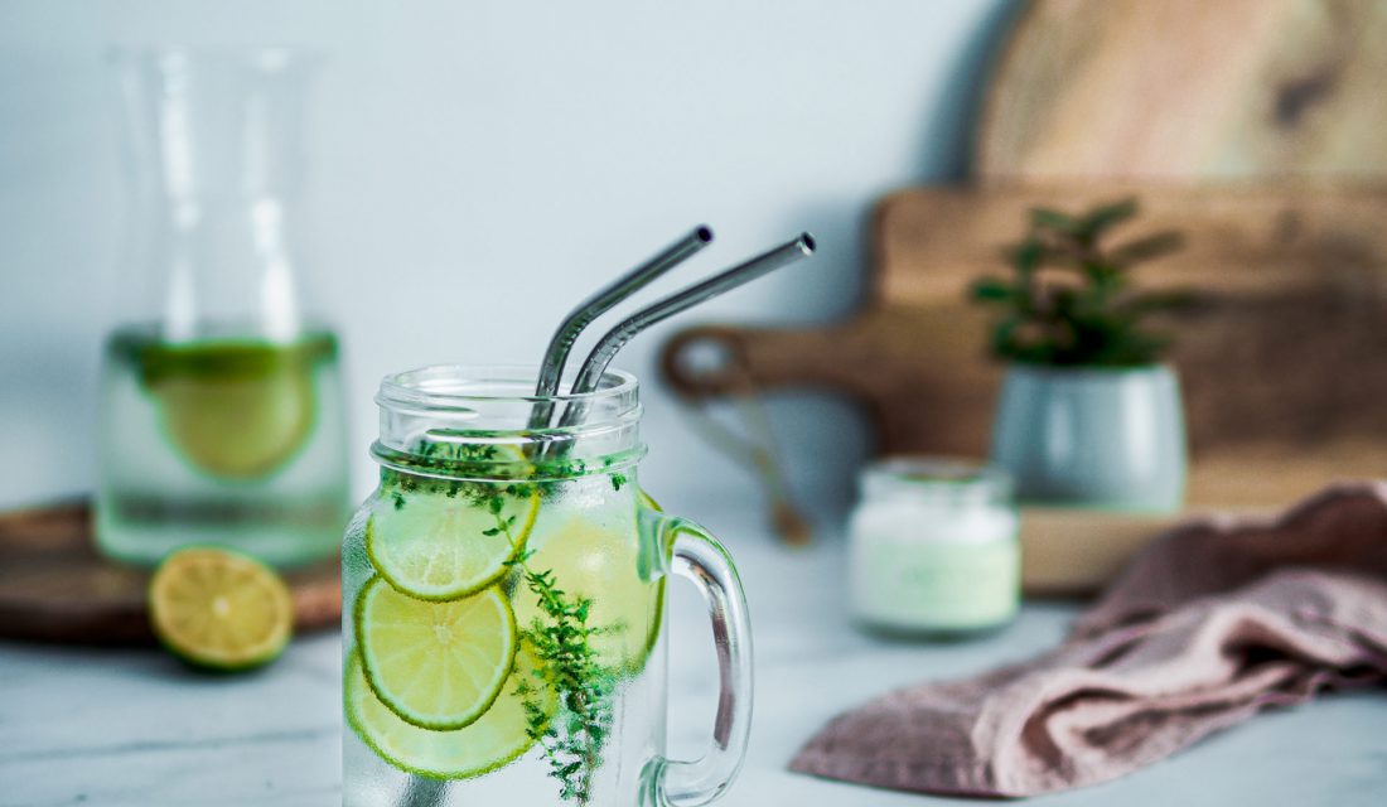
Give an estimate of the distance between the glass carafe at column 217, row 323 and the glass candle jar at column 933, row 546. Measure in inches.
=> 12.2 inches.
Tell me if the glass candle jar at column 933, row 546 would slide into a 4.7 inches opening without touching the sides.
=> Yes.
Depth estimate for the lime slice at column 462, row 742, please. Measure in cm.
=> 59.8 centimetres.
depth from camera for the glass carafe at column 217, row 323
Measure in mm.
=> 868 millimetres.
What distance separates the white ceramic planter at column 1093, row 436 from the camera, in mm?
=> 887 millimetres.
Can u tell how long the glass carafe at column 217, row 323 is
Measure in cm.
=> 20.4 centimetres.
